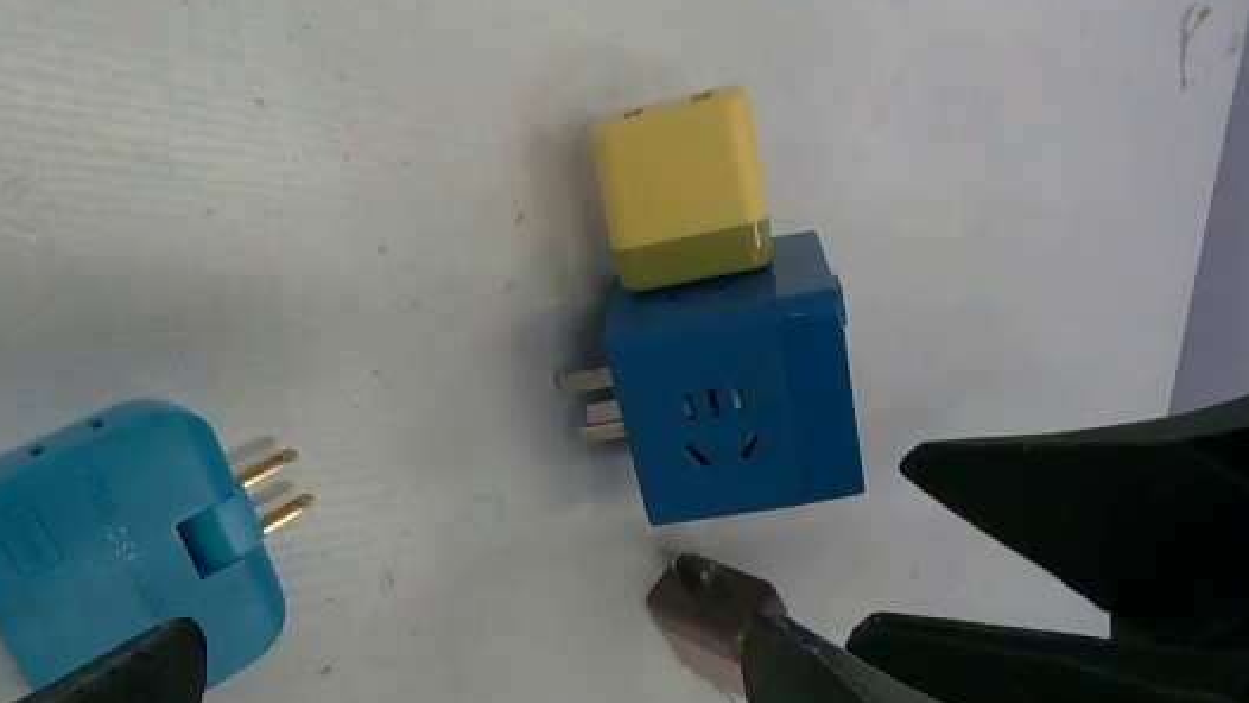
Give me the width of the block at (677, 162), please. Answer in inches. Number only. 1.6
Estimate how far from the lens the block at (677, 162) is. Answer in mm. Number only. 233
